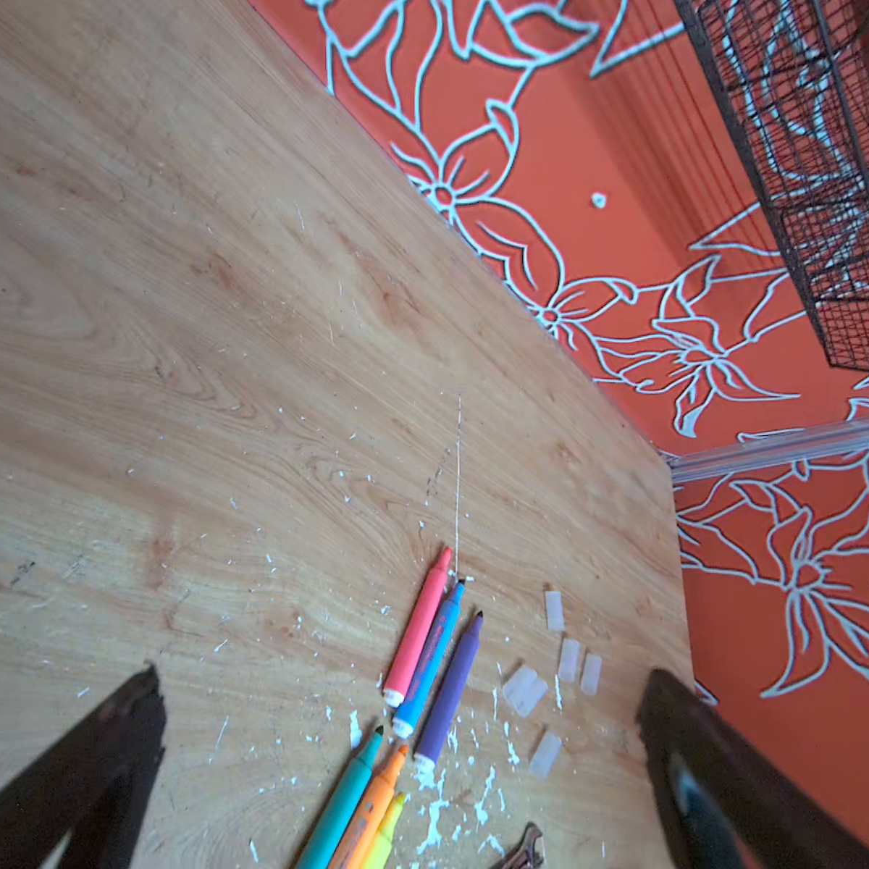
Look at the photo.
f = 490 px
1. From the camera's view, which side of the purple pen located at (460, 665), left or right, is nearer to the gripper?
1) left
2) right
1
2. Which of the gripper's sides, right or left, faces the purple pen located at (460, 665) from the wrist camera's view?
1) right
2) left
1
